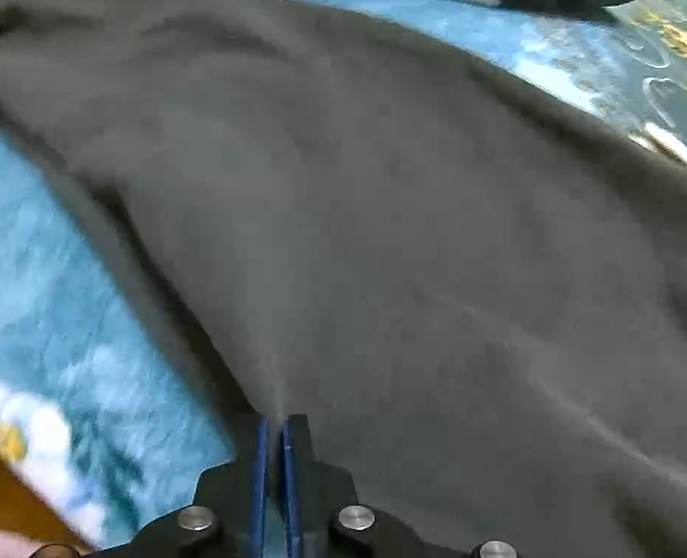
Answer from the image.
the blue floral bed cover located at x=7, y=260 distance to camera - 20.2 cm.
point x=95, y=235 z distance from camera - 19.6 cm.
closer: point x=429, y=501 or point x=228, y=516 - Point x=228, y=516.
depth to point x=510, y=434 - 14.2 cm.
